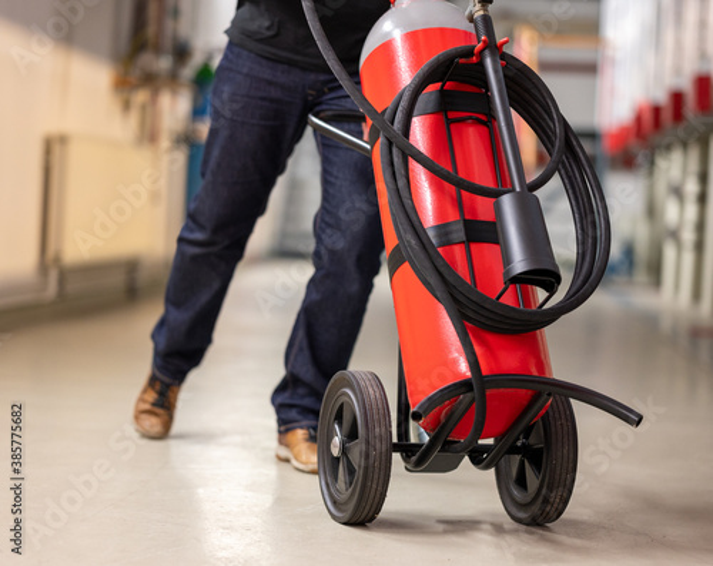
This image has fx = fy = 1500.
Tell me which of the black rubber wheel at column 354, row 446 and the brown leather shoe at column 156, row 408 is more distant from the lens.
the brown leather shoe
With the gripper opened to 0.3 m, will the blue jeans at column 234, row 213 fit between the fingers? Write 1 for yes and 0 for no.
0
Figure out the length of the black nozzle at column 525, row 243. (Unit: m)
about 0.18 m
